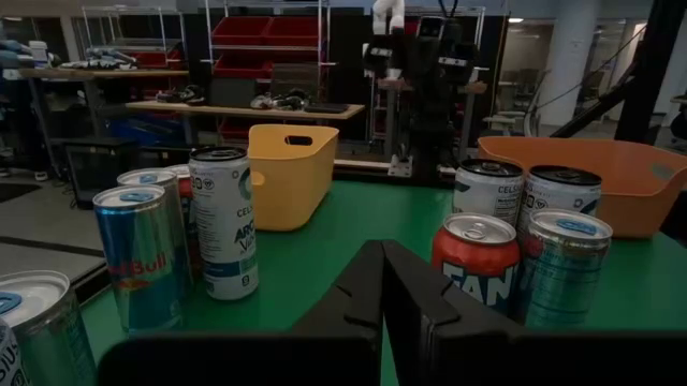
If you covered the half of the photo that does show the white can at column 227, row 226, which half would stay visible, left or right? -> right
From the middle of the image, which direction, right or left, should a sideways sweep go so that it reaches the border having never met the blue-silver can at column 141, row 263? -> right
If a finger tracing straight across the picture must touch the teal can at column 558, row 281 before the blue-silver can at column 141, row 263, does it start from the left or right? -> right
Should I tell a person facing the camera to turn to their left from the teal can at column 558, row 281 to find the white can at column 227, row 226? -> no
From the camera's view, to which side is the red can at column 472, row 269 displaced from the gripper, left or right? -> right
